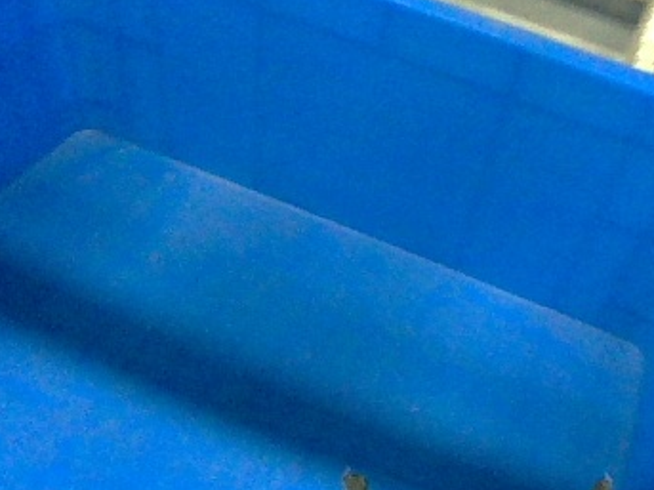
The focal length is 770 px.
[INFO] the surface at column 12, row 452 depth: 367 millimeters.
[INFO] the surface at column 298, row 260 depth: 464 millimeters.
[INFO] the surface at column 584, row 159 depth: 379 millimeters.
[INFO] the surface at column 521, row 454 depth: 384 millimeters.
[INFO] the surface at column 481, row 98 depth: 384 millimeters.
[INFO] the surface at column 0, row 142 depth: 469 millimeters.
